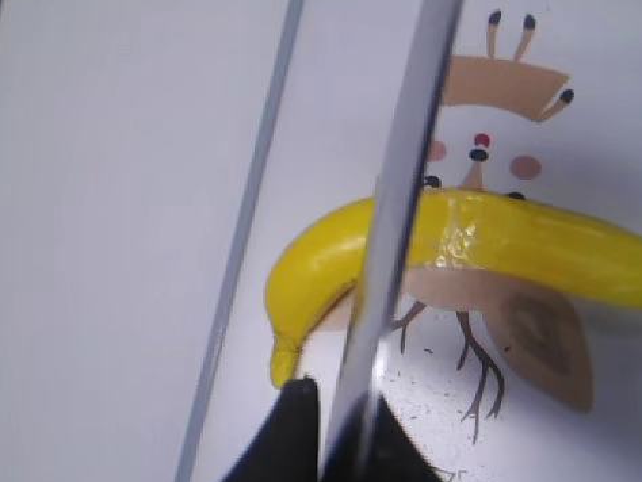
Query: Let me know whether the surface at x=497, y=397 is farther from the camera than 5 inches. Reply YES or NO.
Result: YES
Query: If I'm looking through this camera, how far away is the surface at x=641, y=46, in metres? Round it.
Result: 0.30 metres
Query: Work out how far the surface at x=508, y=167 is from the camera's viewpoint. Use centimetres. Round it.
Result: 31 centimetres
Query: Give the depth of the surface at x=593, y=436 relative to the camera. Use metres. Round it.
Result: 0.29 metres
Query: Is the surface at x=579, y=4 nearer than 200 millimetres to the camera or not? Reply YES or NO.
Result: NO
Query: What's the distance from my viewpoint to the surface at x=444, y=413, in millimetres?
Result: 302 millimetres
